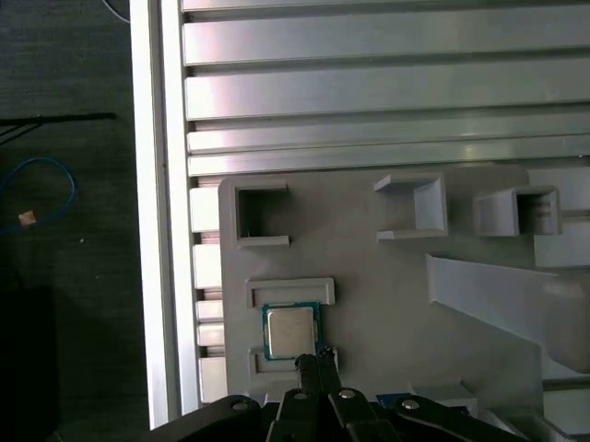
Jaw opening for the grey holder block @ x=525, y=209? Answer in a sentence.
I'd say 2.9 cm.

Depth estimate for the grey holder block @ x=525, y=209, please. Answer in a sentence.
The depth is 23.5 cm.

